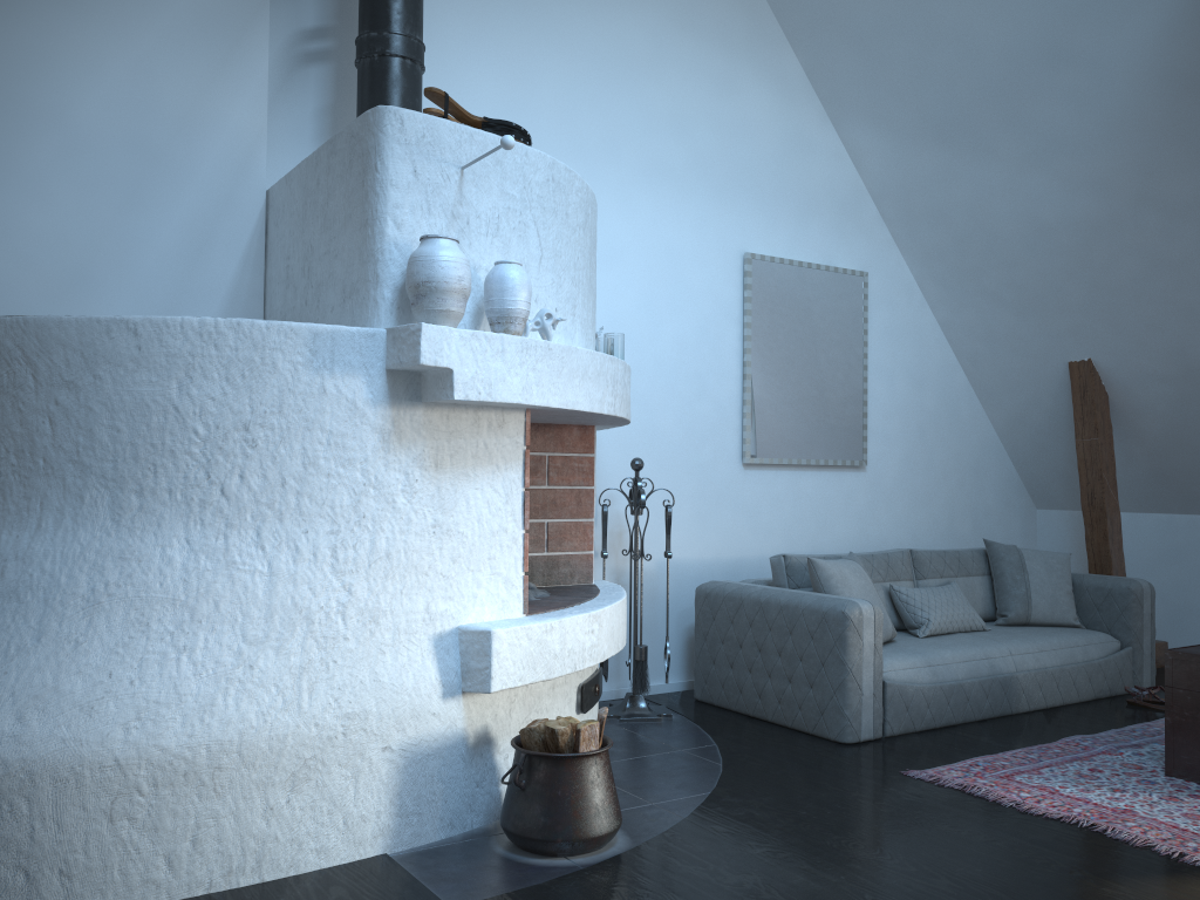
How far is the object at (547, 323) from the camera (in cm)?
356.3
